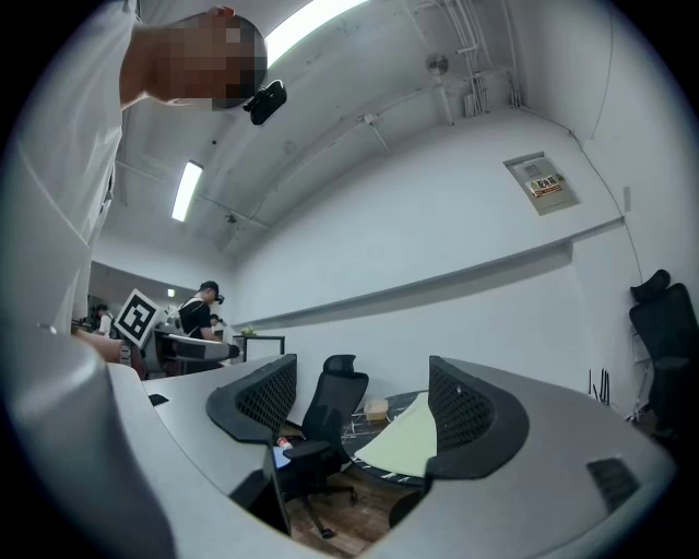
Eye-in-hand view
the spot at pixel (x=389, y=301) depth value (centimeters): 133.7
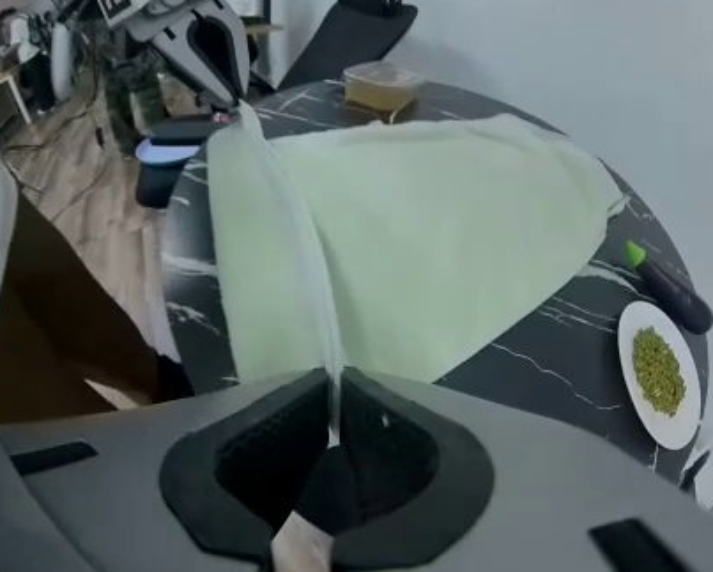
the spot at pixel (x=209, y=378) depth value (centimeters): 15.4
